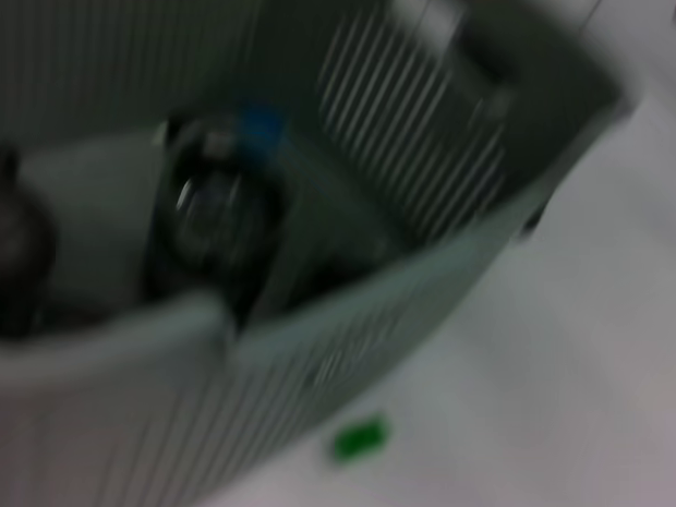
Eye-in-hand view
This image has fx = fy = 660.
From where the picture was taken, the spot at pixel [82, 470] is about 22 centimetres away.
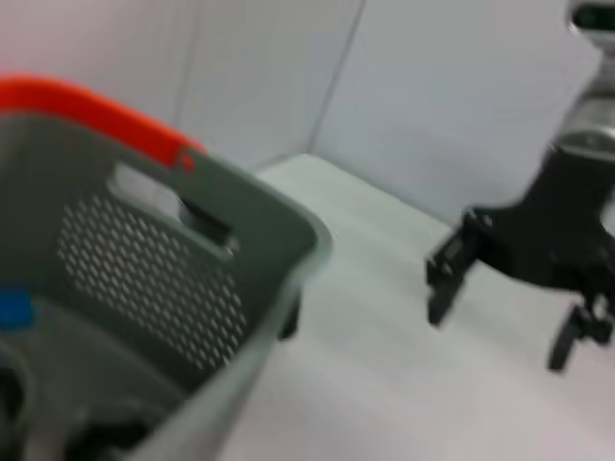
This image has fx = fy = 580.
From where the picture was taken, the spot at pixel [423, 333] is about 63 centimetres away.
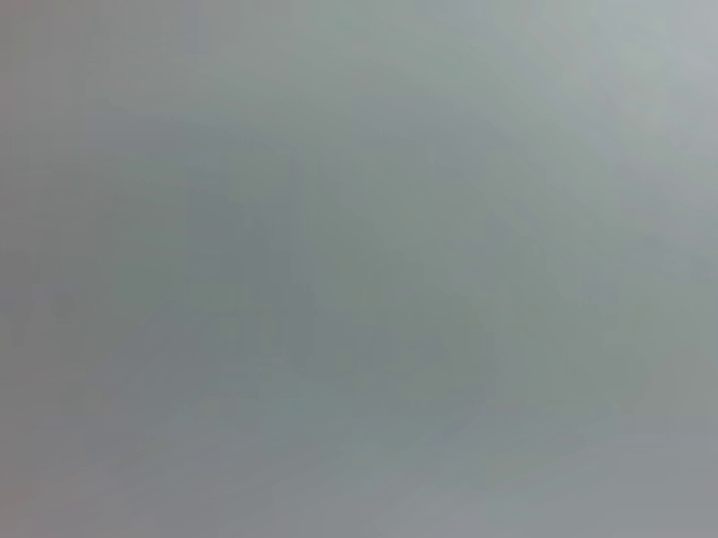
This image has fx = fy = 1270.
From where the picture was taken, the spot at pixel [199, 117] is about 25 centimetres away.
